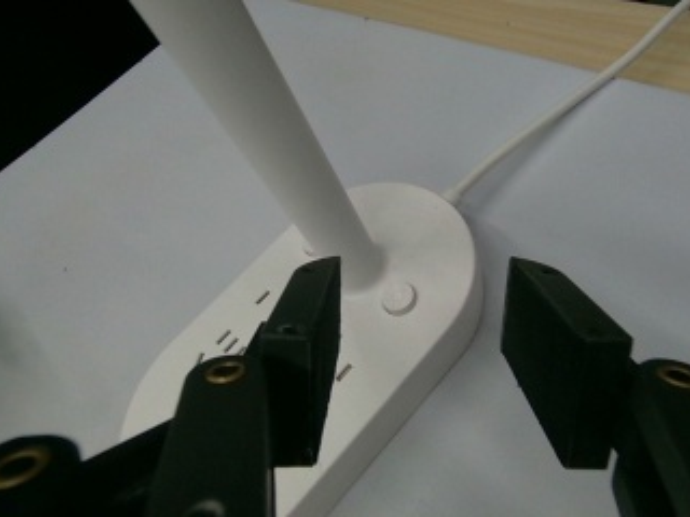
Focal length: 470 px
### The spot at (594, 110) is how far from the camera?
24.2 centimeters

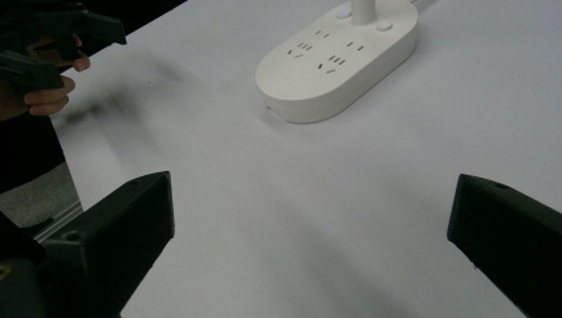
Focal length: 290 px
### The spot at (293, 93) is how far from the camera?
24.9 centimeters

